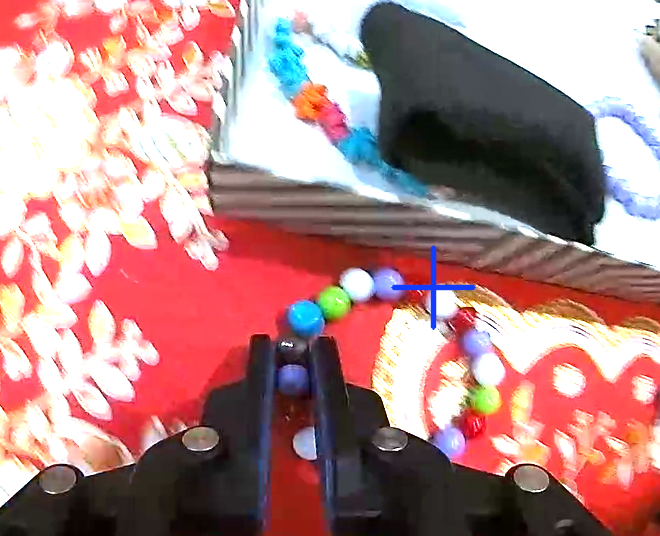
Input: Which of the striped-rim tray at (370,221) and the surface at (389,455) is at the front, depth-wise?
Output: The surface at (389,455)
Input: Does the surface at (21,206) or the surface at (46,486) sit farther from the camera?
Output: The surface at (21,206)
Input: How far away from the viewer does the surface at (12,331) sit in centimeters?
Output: 11.7 cm
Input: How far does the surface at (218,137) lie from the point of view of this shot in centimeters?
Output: 10.9 cm
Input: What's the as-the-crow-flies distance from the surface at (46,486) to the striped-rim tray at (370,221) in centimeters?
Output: 9.8 cm
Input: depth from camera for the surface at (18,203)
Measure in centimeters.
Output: 12.7 cm
